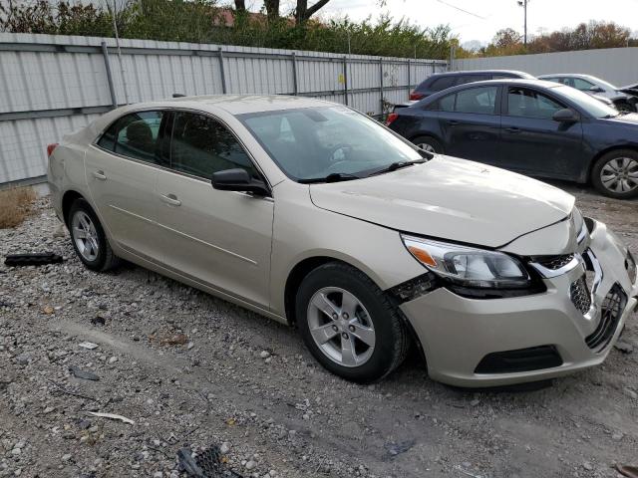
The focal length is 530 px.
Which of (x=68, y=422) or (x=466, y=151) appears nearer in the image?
(x=68, y=422)

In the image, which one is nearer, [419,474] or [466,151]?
[419,474]

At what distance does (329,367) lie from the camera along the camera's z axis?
3.08m

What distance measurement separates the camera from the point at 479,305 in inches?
97.4

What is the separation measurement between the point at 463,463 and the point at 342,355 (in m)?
0.87

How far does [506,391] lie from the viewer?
8.77 ft

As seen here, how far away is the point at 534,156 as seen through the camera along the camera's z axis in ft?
23.9

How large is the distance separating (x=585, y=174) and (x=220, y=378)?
5917 millimetres

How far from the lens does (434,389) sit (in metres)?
2.97

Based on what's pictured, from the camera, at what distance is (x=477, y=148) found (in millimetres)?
7828

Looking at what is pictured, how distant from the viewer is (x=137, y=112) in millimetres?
4254

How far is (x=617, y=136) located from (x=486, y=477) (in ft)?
19.2

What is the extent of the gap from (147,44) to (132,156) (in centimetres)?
583

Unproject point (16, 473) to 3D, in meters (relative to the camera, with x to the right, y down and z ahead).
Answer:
(-1.38, 1.07, 2.41)

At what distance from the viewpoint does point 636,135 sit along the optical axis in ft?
21.8

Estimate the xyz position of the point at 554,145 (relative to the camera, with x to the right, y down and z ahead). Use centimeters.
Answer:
(316, -125, 712)

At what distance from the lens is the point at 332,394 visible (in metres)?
2.95

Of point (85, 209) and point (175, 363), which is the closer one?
point (175, 363)

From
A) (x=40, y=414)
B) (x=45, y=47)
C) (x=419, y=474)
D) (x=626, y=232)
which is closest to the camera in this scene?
(x=419, y=474)

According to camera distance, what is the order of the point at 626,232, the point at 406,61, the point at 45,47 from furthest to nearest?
the point at 406,61 → the point at 45,47 → the point at 626,232

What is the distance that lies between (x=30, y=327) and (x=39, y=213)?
133 inches

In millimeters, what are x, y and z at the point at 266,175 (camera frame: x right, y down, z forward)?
(-316, -383, 3211)

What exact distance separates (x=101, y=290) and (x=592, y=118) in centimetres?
628
